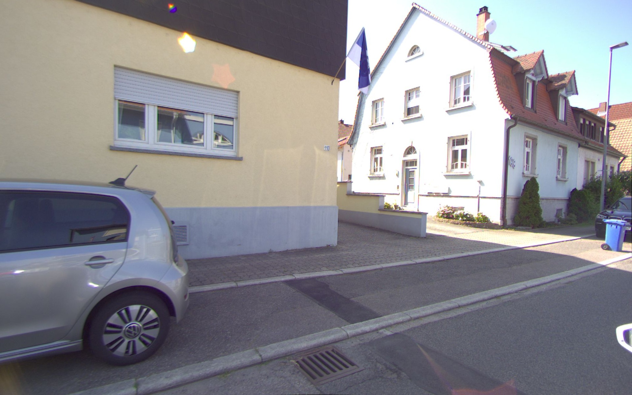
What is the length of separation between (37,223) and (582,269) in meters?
9.43

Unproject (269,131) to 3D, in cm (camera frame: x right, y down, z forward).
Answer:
(-108, -145, 718)

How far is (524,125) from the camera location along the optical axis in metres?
15.0

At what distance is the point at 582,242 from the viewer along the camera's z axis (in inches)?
428

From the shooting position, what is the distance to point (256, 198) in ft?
23.3

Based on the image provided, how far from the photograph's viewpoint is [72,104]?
5.14m

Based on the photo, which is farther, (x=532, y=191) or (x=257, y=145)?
(x=532, y=191)

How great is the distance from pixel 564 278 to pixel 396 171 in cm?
1265

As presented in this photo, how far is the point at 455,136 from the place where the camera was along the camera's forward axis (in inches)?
616

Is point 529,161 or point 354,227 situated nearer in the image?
point 354,227

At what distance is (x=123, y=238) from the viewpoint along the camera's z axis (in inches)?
107

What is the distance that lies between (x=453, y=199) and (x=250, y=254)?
463 inches

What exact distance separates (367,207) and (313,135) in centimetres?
531

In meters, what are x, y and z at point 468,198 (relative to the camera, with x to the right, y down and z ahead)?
(6.89, -0.07, 14.90)

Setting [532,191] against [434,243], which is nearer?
[434,243]

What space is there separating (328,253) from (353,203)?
596 cm

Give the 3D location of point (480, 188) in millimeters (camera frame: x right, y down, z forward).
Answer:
(7229, -505, 14424)

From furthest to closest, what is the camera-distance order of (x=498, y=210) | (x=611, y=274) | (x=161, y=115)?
1. (x=498, y=210)
2. (x=161, y=115)
3. (x=611, y=274)

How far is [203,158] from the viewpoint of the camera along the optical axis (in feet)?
20.9

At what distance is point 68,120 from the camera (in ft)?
16.7

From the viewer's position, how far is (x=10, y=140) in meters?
4.73

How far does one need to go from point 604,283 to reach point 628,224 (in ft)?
27.7

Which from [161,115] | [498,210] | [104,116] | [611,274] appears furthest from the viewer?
[498,210]
